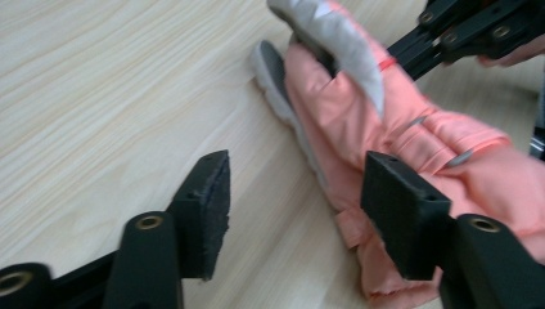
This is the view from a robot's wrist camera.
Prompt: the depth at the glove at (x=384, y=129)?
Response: ~150 mm

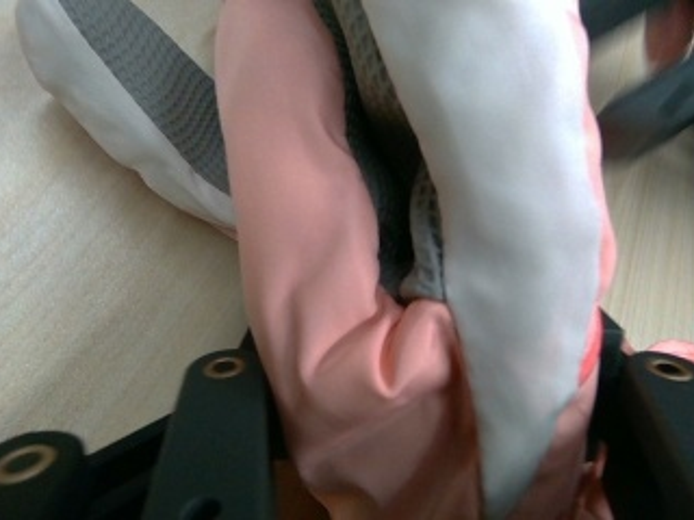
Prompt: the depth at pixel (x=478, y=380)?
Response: ~63 mm

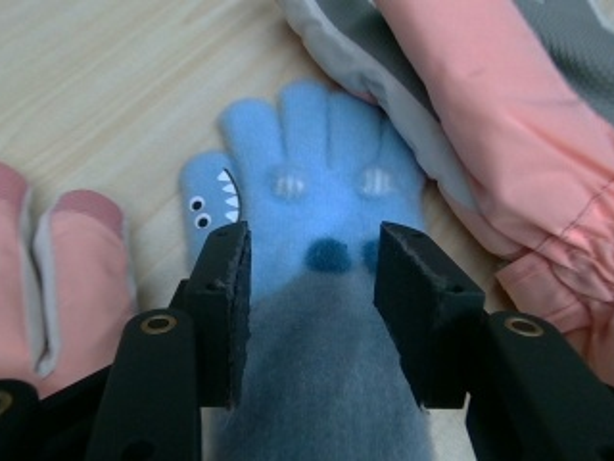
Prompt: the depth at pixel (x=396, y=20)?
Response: ~119 mm

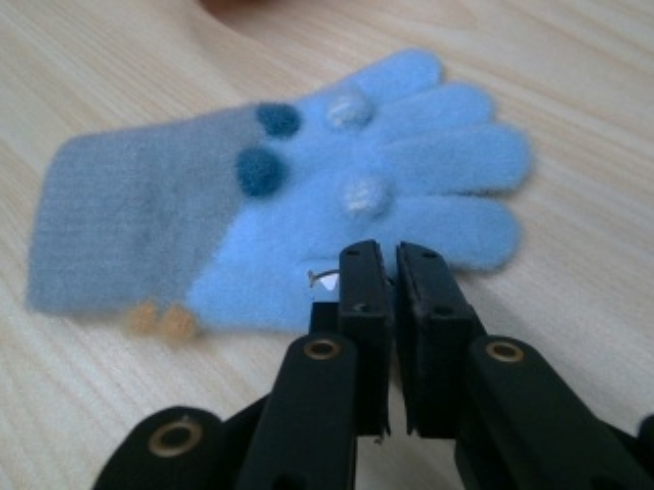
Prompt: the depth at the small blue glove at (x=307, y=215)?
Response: ~126 mm

